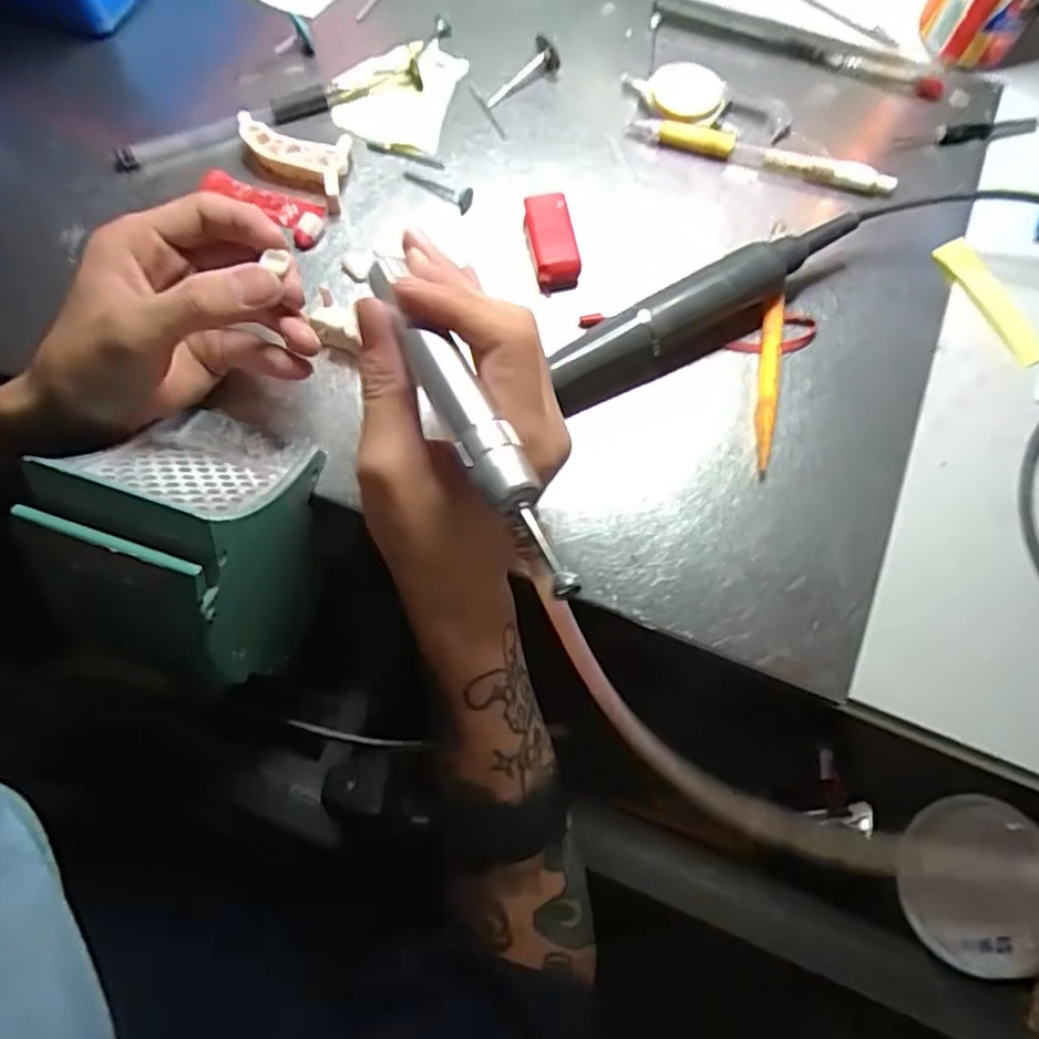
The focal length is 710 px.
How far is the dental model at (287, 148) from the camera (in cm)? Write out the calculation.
Edge pixels: (239, 136), (351, 163)
Physical size ≈ 5.8 cm
Size in the image = sqrt((351 - 239)^2 + (163 - 136)^2) = 115 px
Depth = focal length * physical size / size in the image = 710 * 5.8 / 115 = 35.8 cm
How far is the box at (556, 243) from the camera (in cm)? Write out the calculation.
Edge pixels: (540, 194), (563, 291)
Physical size ≈ 5.0 cm
Size in the image = sqrt((563 - 540)^2 + (291 - 194)^2) = 100 px
Depth = focal length * physical size / size in the image = 710 * 5.0 / 100 = 35.5 cm
